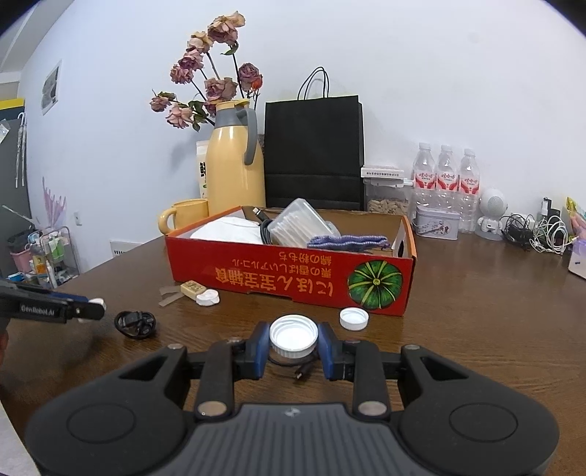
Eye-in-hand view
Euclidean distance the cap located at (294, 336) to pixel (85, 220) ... 163.6 centimetres
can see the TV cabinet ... NO
